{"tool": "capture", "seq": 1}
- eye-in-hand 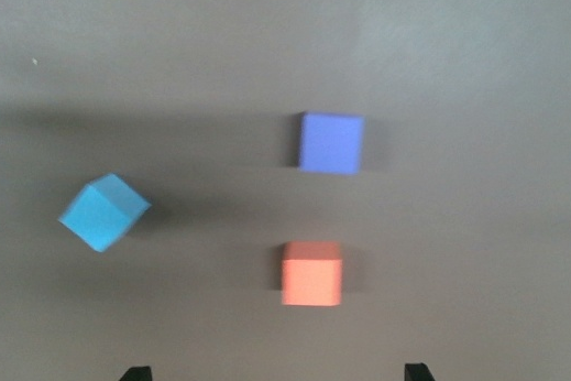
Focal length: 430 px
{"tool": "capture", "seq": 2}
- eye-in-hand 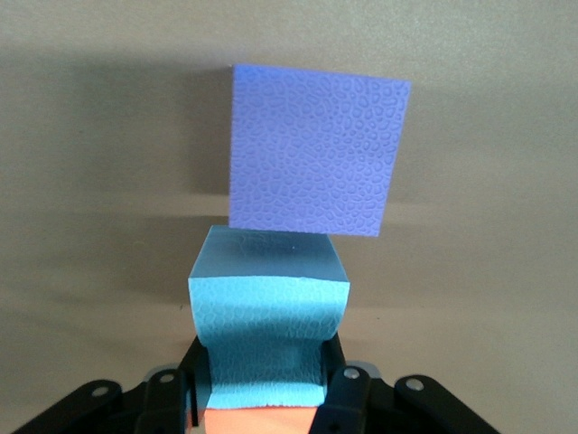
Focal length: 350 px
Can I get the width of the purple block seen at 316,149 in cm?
5.8
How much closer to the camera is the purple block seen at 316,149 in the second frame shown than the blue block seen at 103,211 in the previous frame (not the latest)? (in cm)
36.0
